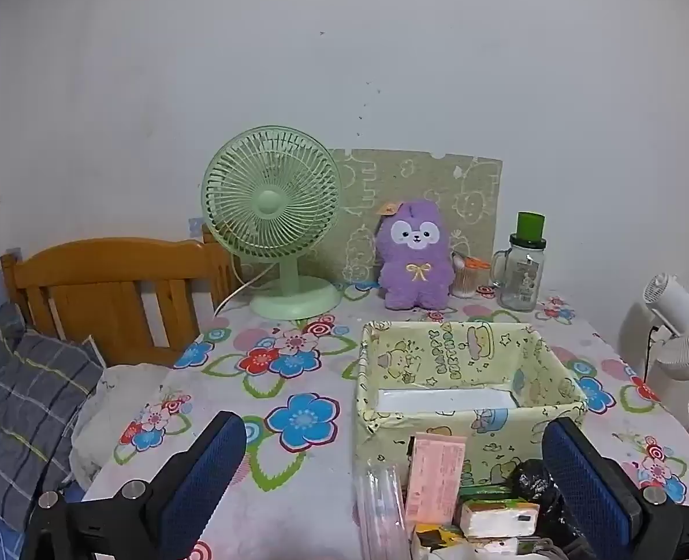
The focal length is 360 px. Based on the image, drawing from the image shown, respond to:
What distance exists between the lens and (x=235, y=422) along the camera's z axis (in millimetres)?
100

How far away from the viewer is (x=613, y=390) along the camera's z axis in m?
0.37

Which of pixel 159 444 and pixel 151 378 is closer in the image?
pixel 159 444

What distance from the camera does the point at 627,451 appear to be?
0.27 metres

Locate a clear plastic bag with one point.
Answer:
[381,522]

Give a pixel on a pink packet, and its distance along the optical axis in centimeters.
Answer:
[436, 478], 23.4 centimeters

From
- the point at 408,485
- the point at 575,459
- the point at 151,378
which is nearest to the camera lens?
the point at 575,459

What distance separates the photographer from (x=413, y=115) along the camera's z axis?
0.66m

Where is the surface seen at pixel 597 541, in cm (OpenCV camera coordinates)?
(5.8, 6.1, 5.0)

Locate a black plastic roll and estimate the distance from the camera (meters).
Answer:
(540, 493), 0.213 meters

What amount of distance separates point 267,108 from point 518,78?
1.744 ft

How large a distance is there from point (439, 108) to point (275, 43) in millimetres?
374

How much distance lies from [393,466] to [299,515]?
0.10 metres

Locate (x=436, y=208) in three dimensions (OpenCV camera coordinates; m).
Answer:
(0.184, -0.147, 0.699)

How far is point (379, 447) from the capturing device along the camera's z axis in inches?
9.79

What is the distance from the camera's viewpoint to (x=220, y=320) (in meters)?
0.62

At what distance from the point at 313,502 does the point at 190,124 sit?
2.482 ft

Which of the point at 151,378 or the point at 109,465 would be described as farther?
the point at 151,378

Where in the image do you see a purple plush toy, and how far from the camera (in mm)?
[417, 263], 633 mm

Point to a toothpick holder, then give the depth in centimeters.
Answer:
(470, 279), 68.2 centimeters

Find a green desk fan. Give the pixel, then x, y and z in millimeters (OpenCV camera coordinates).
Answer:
(274, 221), at (-105, -87, 521)

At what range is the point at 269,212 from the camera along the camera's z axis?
1.674ft

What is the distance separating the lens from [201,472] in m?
0.08
